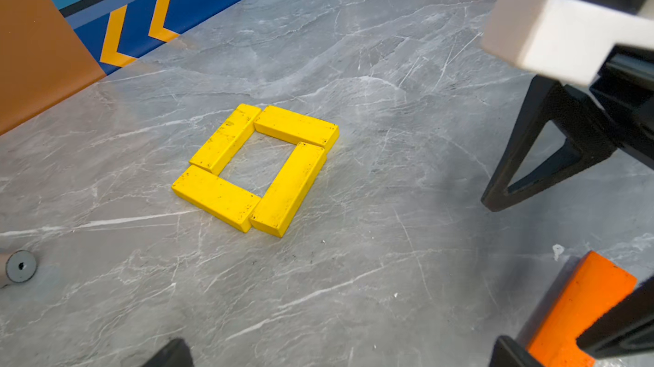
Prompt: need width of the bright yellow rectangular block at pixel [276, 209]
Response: Just about 3.3 centimetres.

